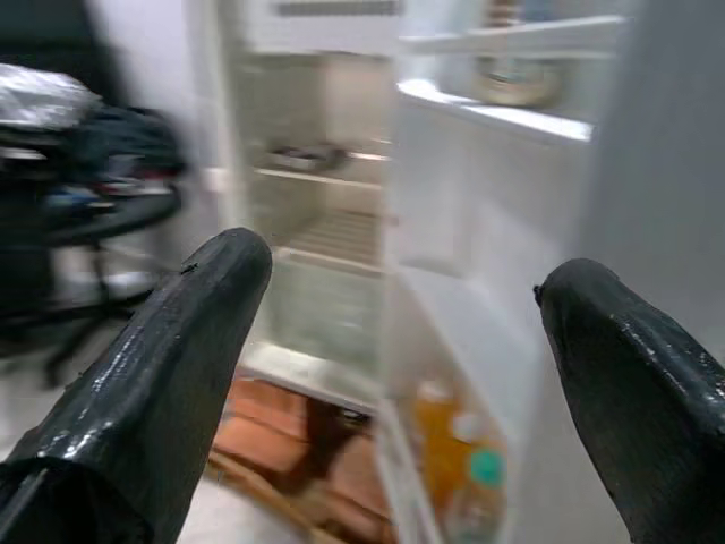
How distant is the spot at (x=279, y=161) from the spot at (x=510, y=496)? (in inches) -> 28.1
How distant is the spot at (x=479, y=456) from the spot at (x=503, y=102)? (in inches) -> 13.1
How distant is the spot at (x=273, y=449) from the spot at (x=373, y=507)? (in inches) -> 11.0
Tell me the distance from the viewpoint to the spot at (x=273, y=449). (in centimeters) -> 97.0
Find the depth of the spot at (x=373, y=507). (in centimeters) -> 78.7
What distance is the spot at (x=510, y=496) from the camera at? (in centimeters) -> 28.7
